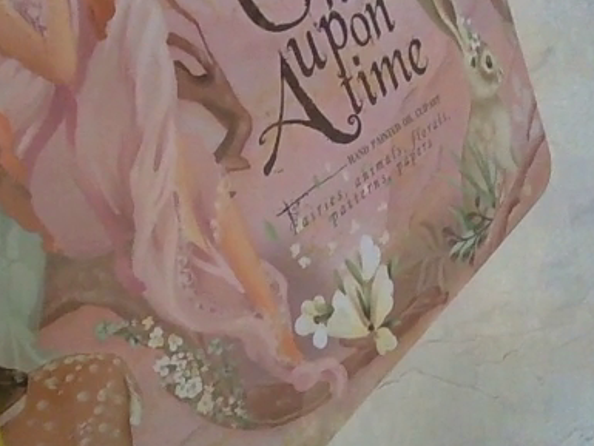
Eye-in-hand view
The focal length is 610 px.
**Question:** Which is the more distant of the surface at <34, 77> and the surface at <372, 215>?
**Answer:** The surface at <372, 215>.

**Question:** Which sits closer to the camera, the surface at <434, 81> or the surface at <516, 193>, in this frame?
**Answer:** The surface at <434, 81>.

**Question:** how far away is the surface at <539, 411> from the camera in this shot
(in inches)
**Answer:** 16.0 inches.

